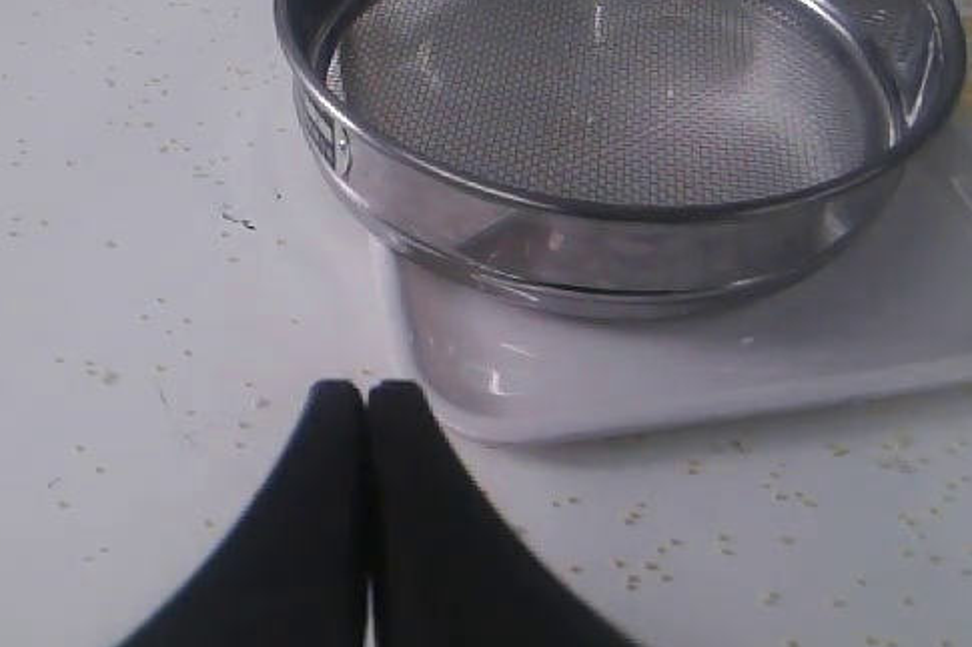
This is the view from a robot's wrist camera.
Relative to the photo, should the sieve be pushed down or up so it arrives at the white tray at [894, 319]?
down
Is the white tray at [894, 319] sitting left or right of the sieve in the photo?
right
